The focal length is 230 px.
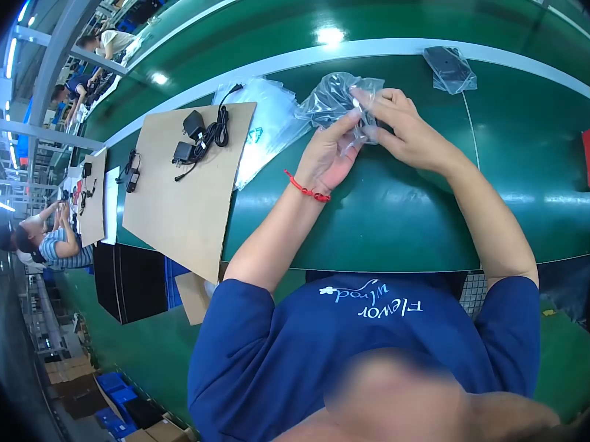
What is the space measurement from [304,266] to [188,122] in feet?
1.36

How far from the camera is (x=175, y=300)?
1.25 meters

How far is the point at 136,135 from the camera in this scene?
0.60 metres

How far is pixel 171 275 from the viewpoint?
1226 millimetres

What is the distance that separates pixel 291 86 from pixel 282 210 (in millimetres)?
265

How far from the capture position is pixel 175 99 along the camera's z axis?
0.53 meters

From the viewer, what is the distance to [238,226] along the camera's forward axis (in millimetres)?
435

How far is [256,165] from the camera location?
1.356 ft

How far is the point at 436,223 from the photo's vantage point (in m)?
0.30

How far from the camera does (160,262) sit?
44.95 inches

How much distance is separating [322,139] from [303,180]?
0.06m

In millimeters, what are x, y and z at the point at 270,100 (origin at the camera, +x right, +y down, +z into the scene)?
(-52, -241, 406)

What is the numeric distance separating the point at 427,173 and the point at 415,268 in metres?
0.15

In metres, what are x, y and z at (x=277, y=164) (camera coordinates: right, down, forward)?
(-0.033, -0.103, 0.403)

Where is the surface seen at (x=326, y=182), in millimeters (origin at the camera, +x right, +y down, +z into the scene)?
(43, -52, 303)

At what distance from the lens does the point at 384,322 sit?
22.7cm

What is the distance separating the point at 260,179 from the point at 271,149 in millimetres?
59

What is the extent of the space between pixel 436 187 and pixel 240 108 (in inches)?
15.91
